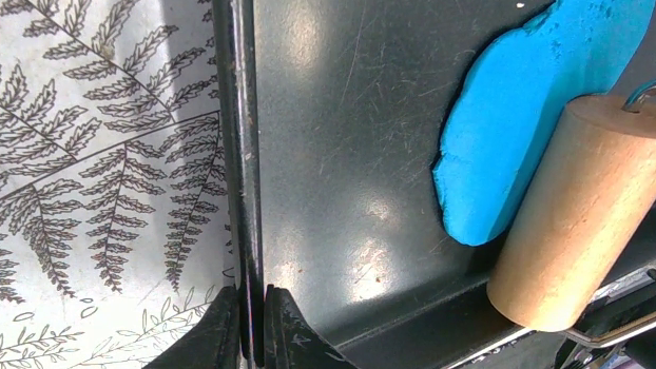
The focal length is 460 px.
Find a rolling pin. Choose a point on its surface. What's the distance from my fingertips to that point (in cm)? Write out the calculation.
Where the fingertips would meet: at (258, 298), depth ≈ 14.9 cm
Rolling pin: at (615, 152), depth ≈ 16.3 cm
Ahead = object depth − fingertip depth = 16.3 − 14.9 = 1.4 cm
Right of the fingertips ≈ 12.9 cm
Down from the fingertips ≈ -5.1 cm
Distance = √(ahead² + right² + down²) = √(1.4² + 12.9² + (-5.1)²) = 13.9 cm
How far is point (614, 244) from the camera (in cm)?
18.3
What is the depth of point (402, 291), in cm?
20.6
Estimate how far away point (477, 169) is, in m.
0.18
